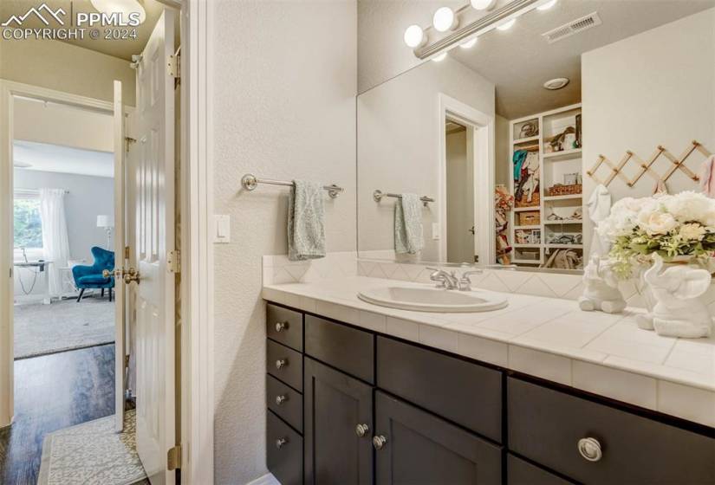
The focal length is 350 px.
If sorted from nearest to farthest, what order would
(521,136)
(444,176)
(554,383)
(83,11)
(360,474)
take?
(554,383) < (360,474) < (521,136) < (444,176) < (83,11)

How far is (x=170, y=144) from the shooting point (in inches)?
53.7

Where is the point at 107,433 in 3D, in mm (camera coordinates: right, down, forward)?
(-1418, 1086, 1995)

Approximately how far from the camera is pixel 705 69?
0.94 meters

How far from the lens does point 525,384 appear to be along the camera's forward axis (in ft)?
2.35

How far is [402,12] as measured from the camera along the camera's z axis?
5.83 feet

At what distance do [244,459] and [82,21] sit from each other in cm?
257

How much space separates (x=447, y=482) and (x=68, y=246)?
27.7 ft

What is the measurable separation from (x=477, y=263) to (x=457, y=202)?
285mm

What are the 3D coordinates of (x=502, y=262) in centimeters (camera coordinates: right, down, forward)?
(58, 8, 140)

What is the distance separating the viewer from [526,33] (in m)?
1.33

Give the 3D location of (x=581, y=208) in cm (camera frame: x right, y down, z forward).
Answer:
(75, -11, 117)

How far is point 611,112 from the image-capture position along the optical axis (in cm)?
111

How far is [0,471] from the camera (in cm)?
166

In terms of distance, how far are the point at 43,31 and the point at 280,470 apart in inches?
112

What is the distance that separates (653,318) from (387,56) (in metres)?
1.65

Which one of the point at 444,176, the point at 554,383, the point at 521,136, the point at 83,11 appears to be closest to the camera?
the point at 554,383

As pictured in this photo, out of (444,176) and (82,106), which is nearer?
(444,176)

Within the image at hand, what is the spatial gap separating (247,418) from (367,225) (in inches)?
42.6

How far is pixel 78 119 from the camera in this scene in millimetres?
3947

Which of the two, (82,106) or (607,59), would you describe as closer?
(607,59)

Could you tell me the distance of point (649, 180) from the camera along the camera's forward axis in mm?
1039
